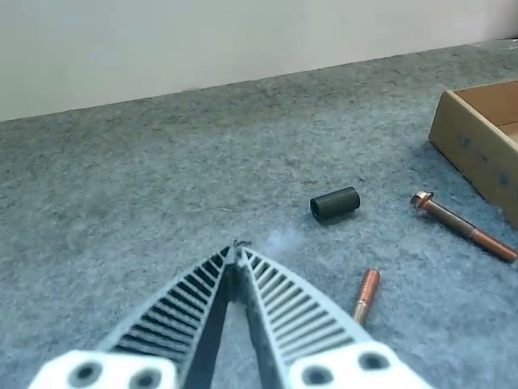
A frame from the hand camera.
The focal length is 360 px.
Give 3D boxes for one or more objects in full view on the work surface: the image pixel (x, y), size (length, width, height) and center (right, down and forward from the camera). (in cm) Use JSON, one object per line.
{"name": "black cylinder", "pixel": [337, 203], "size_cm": [3.6, 1.5, 1.6], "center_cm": [5.8, 0.9, 27.9]}

